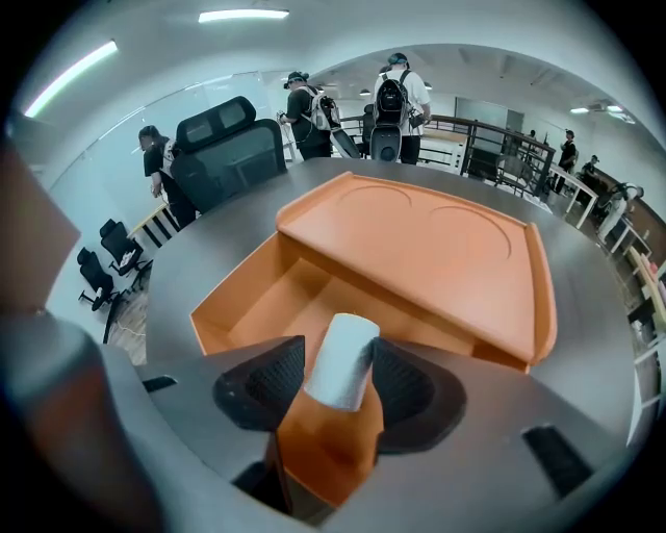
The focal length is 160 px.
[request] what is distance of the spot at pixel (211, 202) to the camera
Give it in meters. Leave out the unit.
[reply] 0.565
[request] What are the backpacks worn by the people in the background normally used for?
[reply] Backpacks are normally used for carrying belongings on a person's back.
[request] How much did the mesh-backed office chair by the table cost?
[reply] I can't tell the chair's price from the photo.
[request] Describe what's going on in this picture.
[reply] A gripper with two black fingers is holding a white cylinder over a grey table, where an orange box sits with its lid open. Behind the table there is an empty mesh-backed chair, and several people are standing around a bright room, some wearing backpacks. More chairs, tables and railings can be seen further back.
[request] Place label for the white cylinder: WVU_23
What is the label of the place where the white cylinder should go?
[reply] The white cylinder should go to the place labelled WVU_23.
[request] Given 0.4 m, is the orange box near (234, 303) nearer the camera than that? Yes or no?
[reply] yes
